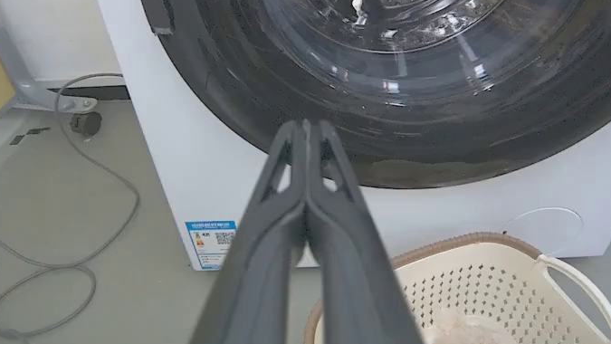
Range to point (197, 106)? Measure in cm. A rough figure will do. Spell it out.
Forty-eight centimetres.

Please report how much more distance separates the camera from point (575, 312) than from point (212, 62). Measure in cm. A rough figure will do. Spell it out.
Eight centimetres.

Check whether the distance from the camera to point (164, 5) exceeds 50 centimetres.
No.

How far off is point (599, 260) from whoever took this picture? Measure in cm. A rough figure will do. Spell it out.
Sixty-eight centimetres.

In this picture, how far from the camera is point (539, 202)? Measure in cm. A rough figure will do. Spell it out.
Fifty-seven centimetres.

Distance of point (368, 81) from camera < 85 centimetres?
Yes.

